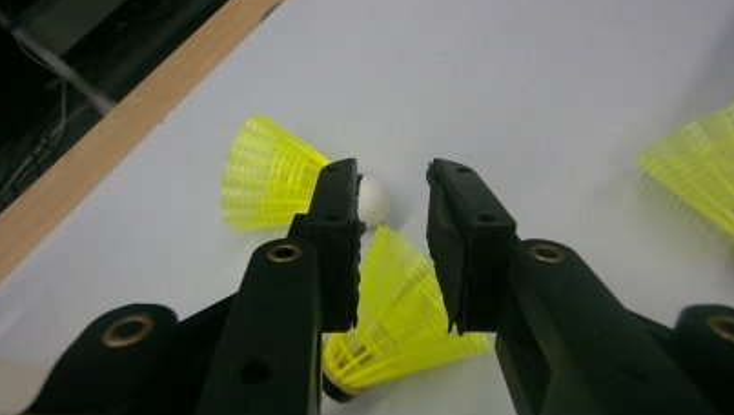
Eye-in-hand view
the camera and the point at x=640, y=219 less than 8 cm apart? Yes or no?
No.
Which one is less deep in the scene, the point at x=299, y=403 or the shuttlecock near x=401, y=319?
The point at x=299, y=403.
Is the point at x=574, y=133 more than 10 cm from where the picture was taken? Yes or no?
Yes.
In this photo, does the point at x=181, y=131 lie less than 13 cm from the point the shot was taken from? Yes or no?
No.
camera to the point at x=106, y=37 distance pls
~160.6 cm.
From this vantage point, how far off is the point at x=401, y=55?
~27.5 cm.
